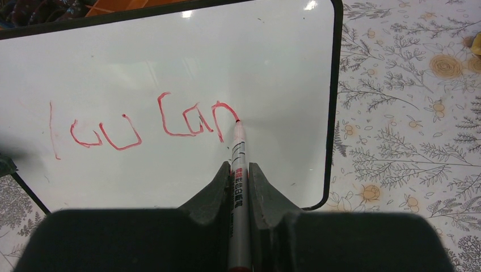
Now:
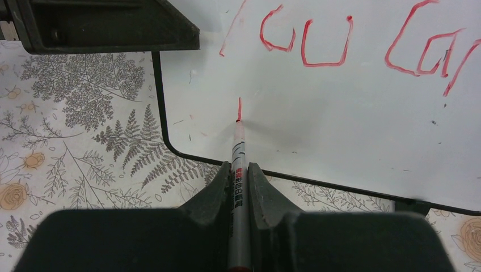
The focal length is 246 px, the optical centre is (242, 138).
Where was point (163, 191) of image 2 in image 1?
hidden
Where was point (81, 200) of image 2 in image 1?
out of view
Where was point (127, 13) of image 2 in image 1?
out of view
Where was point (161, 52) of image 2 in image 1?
[17, 168]
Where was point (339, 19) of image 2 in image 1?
[118, 118]
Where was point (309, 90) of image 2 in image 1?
[133, 163]
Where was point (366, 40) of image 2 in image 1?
[144, 125]
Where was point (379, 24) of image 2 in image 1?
[144, 113]
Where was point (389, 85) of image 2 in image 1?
[182, 146]
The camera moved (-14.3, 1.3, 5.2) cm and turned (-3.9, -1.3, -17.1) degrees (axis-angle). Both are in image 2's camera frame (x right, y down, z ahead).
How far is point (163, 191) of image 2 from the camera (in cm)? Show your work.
In image 1: hidden, so can't triangulate
Estimated depth ~ 24.8 cm
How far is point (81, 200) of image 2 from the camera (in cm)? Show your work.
In image 1: out of view, so can't triangulate
Estimated depth ~ 24.6 cm
